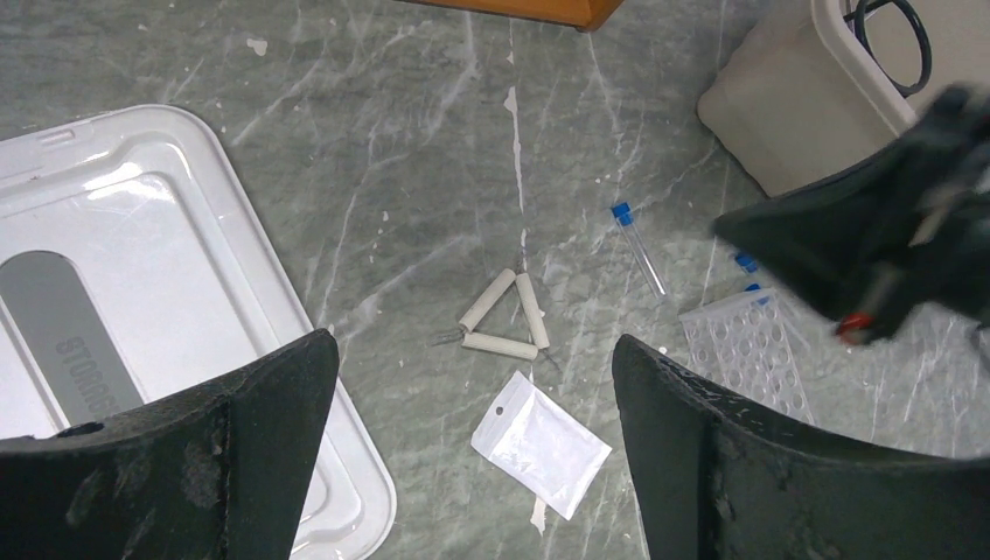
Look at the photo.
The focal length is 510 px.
Ranking the objects by how close they appear to the image's bottom edge, closest first, does the white packet seen at (527, 438) rank above the white storage lid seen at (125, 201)?
yes
Going straight to the white packet seen at (527, 438) from the white storage lid, does the wrist move toward the image's right or left side?
right
If you convert top-origin pixel y to y-up coordinates using y' = height - y, which has the larger y', the white storage lid or the white packet seen at (527, 438)?
the white storage lid
In this photo, which way should my eyes move to go from the white storage lid to the white packet seen at (527, 438), left or right?
right
